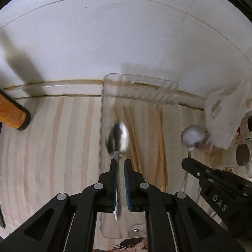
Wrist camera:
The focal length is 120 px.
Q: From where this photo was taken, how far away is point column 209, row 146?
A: 27.2 centimeters.
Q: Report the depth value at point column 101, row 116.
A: 26.8 centimeters.
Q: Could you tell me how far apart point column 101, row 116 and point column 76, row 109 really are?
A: 6.8 centimeters.
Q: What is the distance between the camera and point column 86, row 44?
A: 15.1 centimeters.
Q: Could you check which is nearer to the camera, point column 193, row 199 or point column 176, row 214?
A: Point column 176, row 214.
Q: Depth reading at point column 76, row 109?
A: 27.1 centimeters.
